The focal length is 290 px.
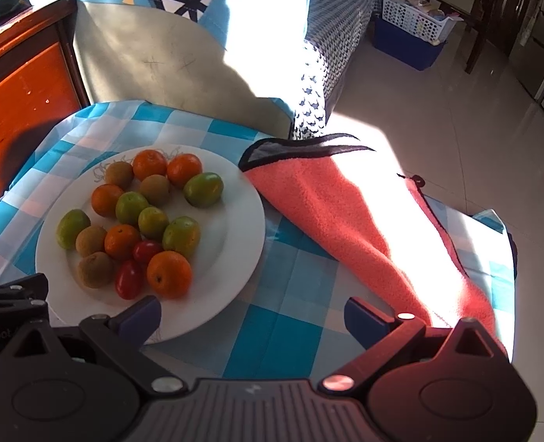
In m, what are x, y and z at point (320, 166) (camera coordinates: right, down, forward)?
(0.042, -0.047, 0.248)

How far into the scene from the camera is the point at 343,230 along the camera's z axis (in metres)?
0.22

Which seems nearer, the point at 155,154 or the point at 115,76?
the point at 155,154

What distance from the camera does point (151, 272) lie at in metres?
0.18

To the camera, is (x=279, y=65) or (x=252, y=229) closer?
(x=252, y=229)

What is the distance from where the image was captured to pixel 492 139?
1.04m

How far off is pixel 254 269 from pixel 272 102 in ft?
0.63

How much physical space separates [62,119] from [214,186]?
0.960 feet

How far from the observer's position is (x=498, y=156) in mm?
963

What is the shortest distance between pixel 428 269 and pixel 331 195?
0.333ft

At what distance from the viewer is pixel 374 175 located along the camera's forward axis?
0.24 m

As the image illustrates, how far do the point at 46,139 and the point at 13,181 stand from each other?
77 mm

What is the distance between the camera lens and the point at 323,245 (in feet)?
0.74

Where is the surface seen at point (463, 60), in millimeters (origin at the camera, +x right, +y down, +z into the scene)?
(1495, -1236, 1625)

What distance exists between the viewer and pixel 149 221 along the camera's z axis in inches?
8.03

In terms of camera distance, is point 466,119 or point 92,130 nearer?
point 92,130

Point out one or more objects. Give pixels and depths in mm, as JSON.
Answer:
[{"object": "coral towel", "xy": [354, 226], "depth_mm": 232}, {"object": "plate", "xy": [233, 218], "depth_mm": 237}, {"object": "oranges", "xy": [169, 274], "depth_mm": 180}, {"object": "grey seat", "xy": [162, 61], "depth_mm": 288}]

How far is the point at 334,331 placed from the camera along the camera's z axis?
196mm
